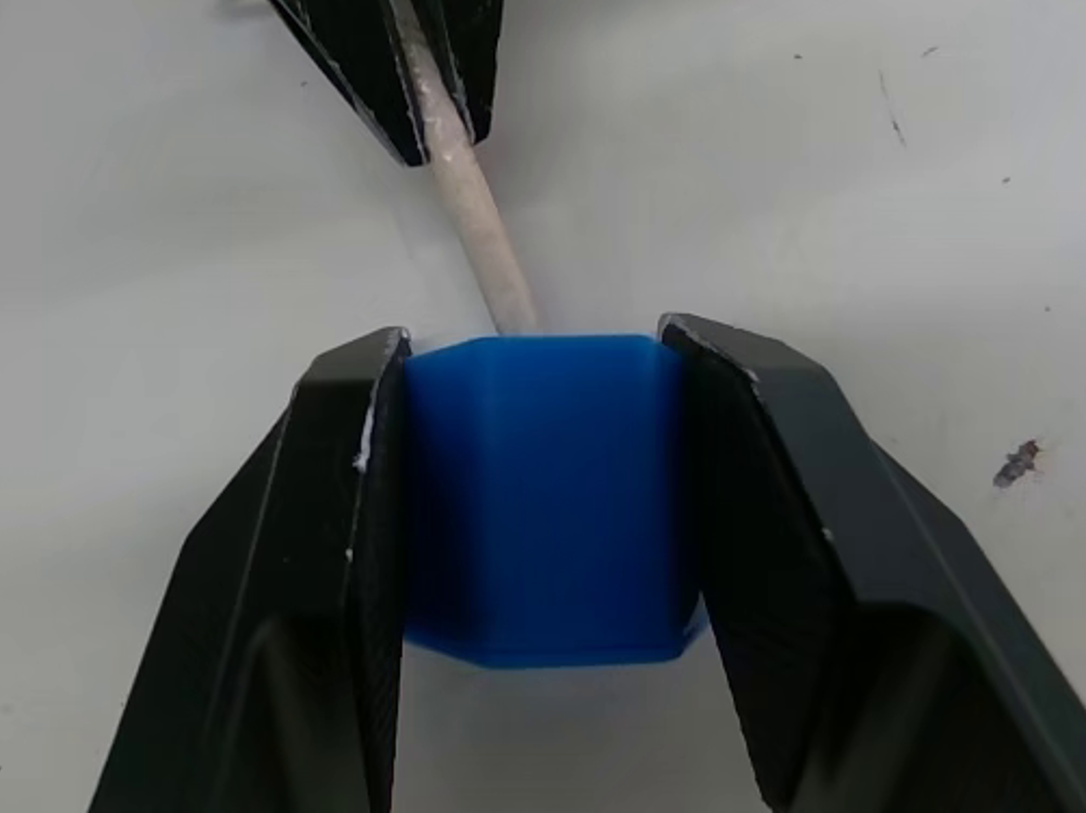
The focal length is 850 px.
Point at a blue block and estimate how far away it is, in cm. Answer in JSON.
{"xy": [546, 483], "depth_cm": 7.8}
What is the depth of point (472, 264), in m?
0.101
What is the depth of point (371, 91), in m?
0.089
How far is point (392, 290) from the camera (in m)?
0.108
